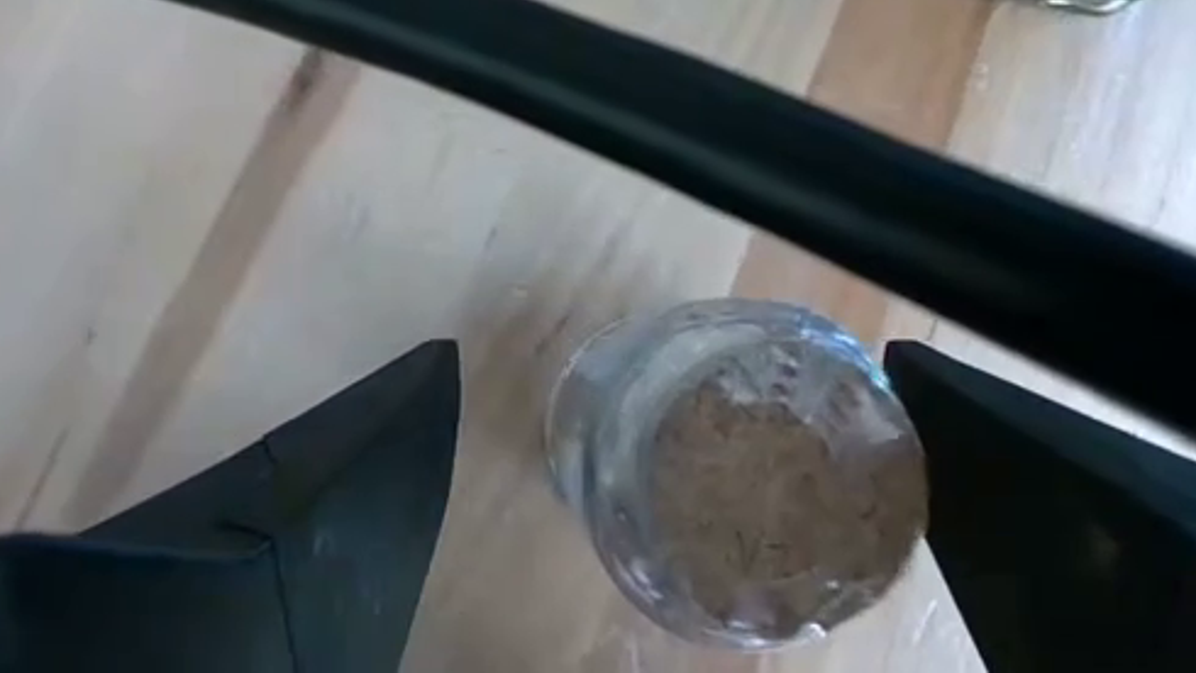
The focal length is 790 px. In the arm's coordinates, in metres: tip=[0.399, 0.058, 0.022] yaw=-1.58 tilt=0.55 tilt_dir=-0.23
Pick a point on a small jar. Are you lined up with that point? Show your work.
Small jar: at (735, 452)
Spot straight below the gripper: (678, 372)
Gap right in the picture ≈ 0.000 m
Gap up in the picture ≈ -0.009 m
Picture right, in the arm's axes = (cos(yaw), sin(yaw)) = (cos(-1.58), sin(-1.58)) = (-0.009, -1.000)
Picture up, in the arm's axes = (-sin(yaw), cos(yaw)) = (1.000, -0.009)
Move = gap right * picture right + gap up * picture up = 0.000 * (-0.009, -1.000) + (-0.009) * (1.000, -0.009) = (-0.009, 0.000) m
New position = tip + move = (0.399, 0.058) + (-0.009, 0.000) = (0.390, 0.058) m
Distance to move = sqrt((-0.009)^2 + 0.000^2) = 0.009 m
Lined up (within 0.02 m)? 0.009 < 0.02, so yes
